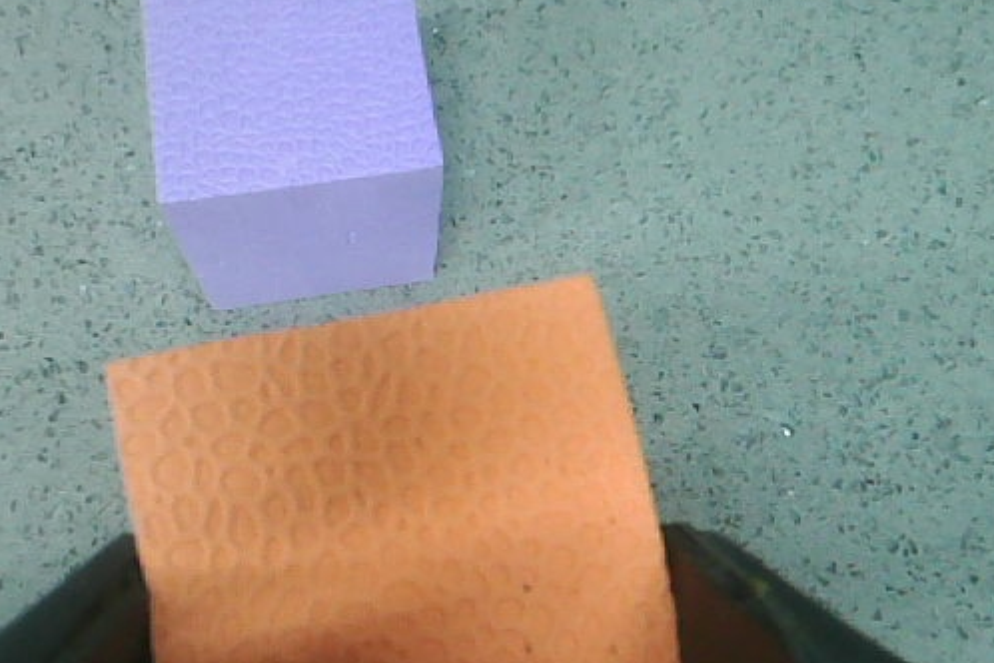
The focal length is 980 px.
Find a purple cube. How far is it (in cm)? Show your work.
Location: (298, 150)
Opposite edges: (154, 141), (431, 108)
Size in pixels = √((431 − 154)² + (141 − 108)²) = 279 px
Real size ≈ 5.9 cm
Depth = focal length × real size ÷ size in pixels = 980 × 5.9 ÷ 279 = 20.7 cm
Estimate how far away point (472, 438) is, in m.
0.111
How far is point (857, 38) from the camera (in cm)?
28.6
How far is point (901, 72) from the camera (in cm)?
28.2
